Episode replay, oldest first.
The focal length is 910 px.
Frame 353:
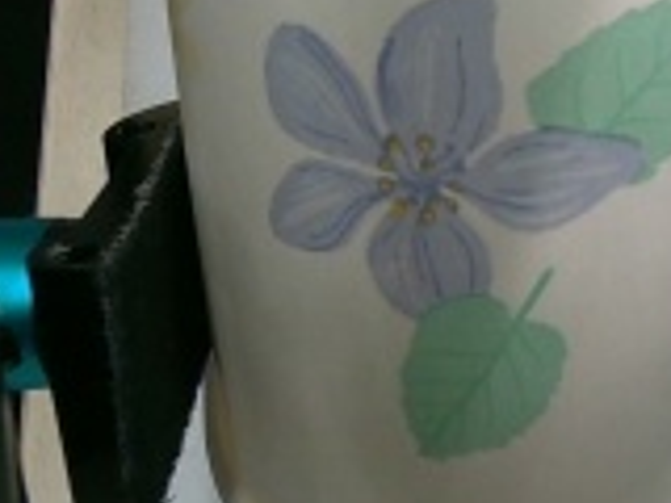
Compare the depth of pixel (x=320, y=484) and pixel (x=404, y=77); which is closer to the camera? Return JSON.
{"answer": "pixel (x=404, y=77)"}
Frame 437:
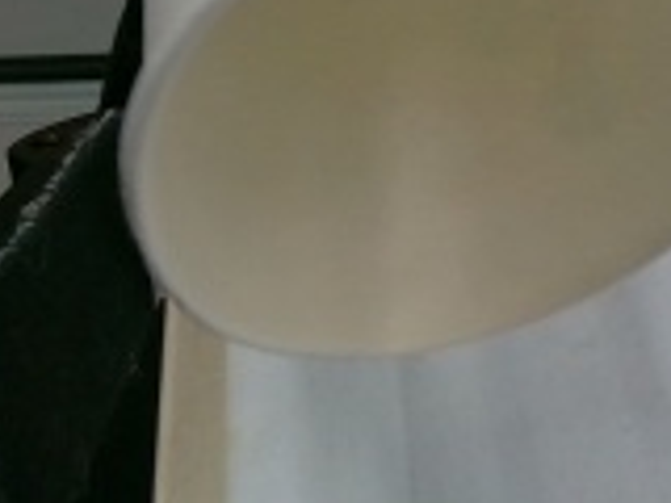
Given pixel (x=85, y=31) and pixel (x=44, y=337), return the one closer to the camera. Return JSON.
{"answer": "pixel (x=44, y=337)"}
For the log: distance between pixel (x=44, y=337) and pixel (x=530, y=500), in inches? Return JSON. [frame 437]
{"answer_in": 5.5}
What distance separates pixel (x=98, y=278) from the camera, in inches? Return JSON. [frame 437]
{"answer_in": 3.6}
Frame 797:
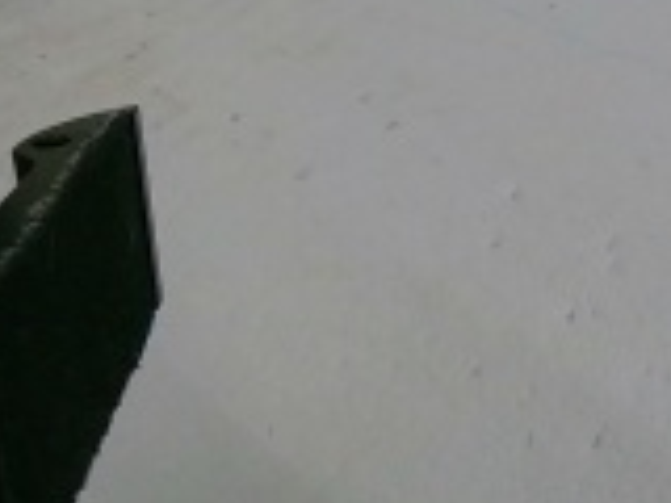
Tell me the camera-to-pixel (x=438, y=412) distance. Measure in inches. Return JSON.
{"answer_in": 7.4}
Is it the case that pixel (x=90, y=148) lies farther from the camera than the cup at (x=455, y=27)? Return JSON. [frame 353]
{"answer": true}
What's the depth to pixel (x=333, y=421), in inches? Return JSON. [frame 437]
{"answer_in": 8.4}
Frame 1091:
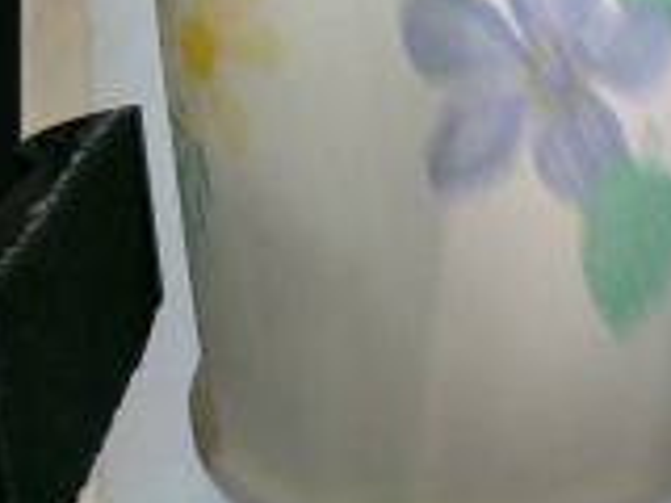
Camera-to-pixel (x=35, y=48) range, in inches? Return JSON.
{"answer_in": 7.7}
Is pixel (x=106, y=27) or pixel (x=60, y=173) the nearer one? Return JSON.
{"answer": "pixel (x=60, y=173)"}
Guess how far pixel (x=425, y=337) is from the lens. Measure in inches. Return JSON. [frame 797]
{"answer_in": 7.9}
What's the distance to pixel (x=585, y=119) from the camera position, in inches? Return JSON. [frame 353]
{"answer_in": 2.6}
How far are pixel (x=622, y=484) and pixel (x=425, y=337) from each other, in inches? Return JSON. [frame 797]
{"answer_in": 2.0}
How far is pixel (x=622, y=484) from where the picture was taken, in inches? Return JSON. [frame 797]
{"answer_in": 6.9}
